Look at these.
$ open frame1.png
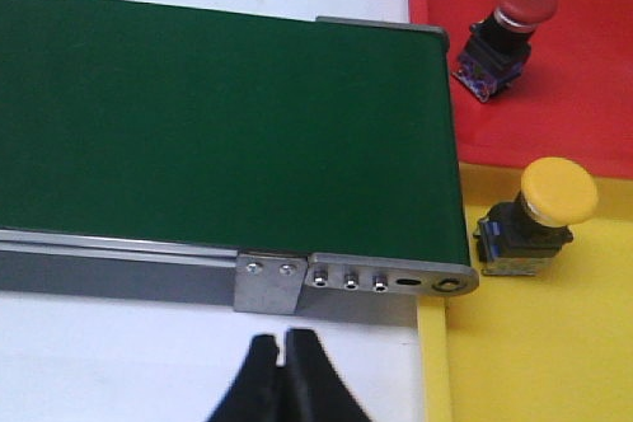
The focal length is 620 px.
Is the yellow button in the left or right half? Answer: right
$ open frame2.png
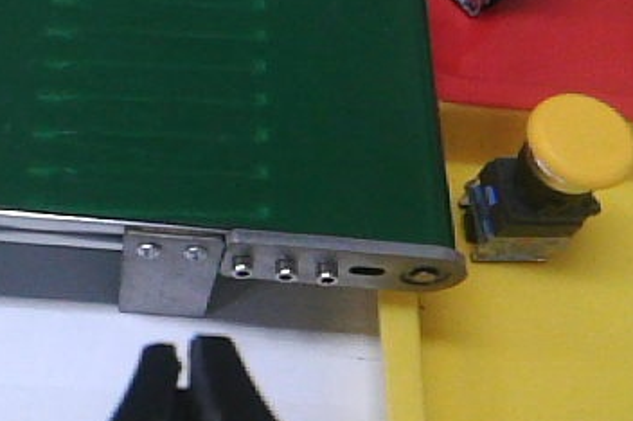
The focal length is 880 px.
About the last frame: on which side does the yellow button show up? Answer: right
